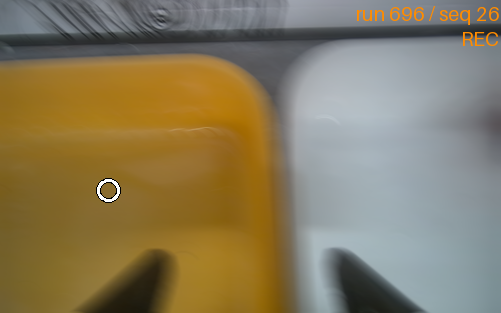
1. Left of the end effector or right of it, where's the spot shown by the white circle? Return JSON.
{"result": "left"}
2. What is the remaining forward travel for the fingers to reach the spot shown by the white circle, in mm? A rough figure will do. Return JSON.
{"result_mm": 73}
